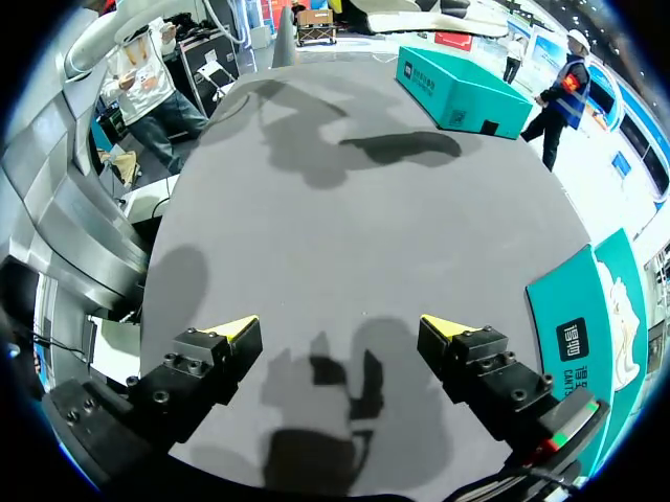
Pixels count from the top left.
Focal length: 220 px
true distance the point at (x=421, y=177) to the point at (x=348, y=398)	35.7 centimeters
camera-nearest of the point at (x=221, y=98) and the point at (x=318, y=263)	the point at (x=318, y=263)
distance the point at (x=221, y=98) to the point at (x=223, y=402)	209.8 centimeters
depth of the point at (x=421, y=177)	36.3 centimeters
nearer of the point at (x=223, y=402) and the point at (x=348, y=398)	the point at (x=223, y=402)
